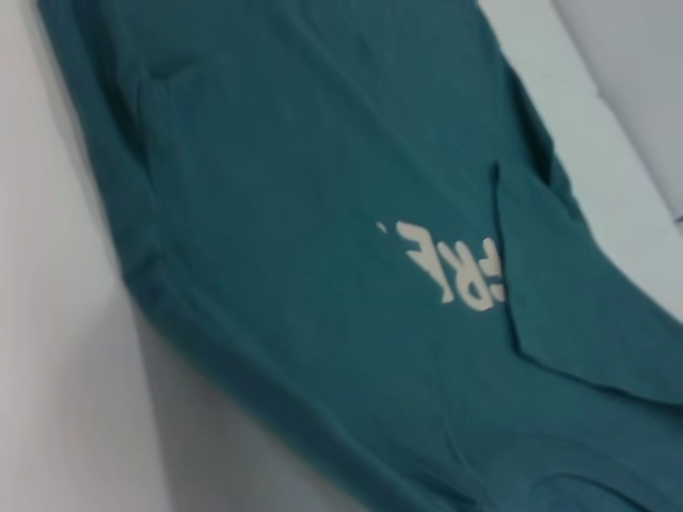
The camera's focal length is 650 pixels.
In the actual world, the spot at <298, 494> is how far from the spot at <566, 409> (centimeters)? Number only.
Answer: 23
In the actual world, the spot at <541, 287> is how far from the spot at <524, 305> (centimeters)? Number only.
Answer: 4
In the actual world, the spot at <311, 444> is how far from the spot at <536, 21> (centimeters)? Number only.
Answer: 73
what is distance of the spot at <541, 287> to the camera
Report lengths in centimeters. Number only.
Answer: 48
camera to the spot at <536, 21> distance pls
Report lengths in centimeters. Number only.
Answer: 83
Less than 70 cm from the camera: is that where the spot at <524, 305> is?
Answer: Yes
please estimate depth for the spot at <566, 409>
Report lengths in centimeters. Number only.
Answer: 42
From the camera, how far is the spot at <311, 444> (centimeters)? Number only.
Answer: 27
